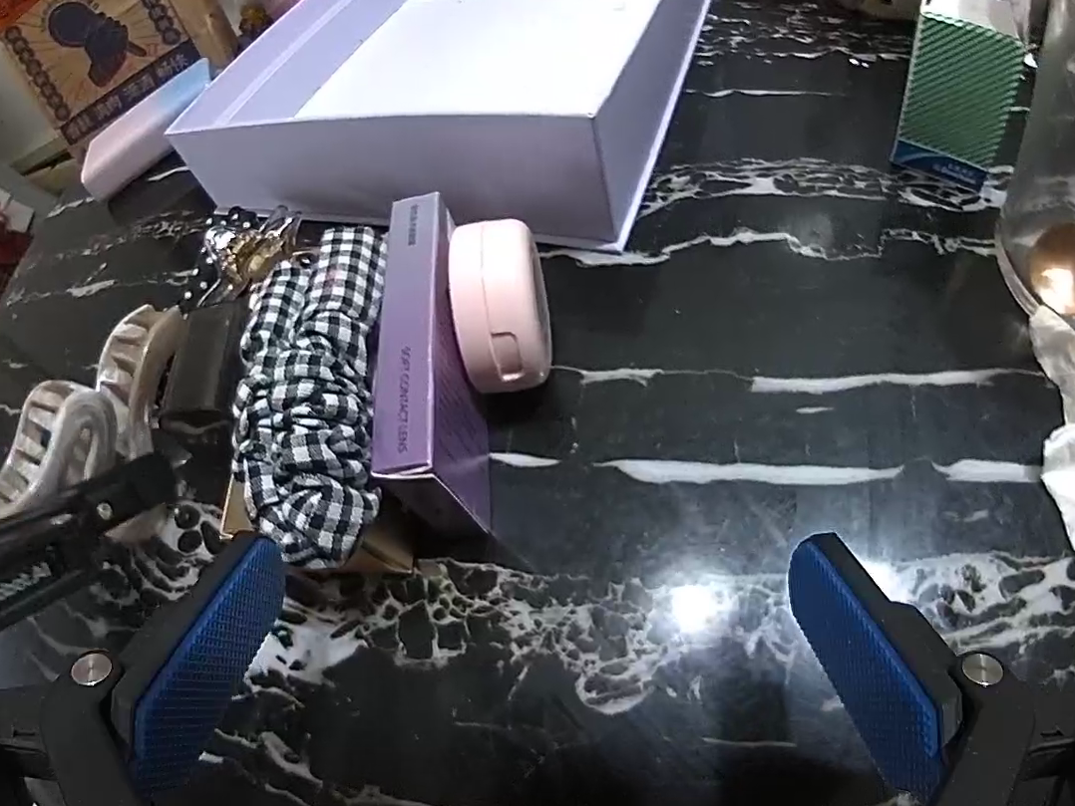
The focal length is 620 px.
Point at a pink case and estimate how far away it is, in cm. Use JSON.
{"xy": [501, 304], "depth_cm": 15.7}
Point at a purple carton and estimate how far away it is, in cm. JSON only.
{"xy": [431, 364], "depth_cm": 14.3}
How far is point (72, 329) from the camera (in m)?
0.28
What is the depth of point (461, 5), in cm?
35.9
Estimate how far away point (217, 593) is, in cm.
8.4
